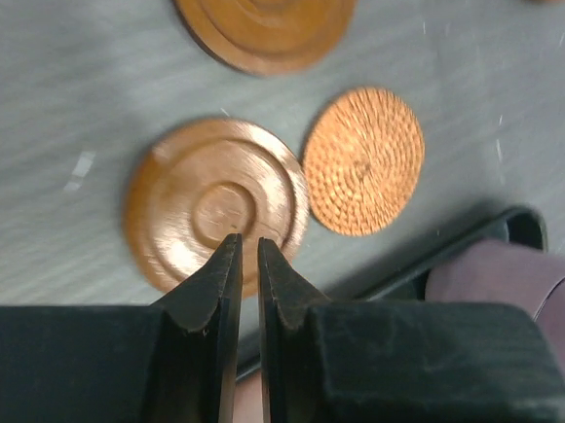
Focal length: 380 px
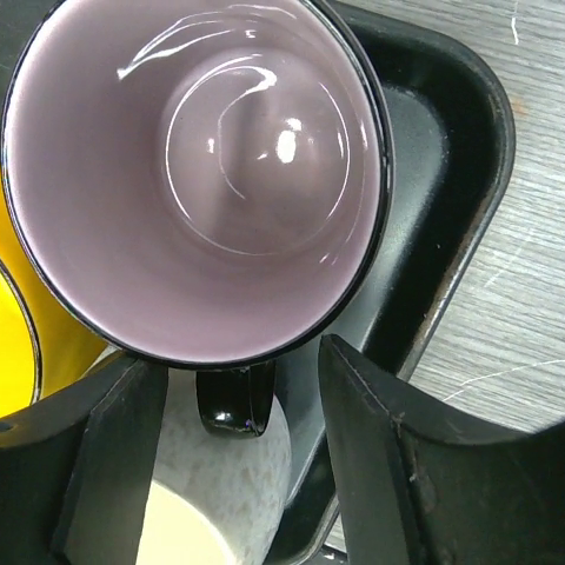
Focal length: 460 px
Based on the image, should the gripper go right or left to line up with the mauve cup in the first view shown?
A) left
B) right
B
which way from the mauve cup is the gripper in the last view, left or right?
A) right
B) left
A
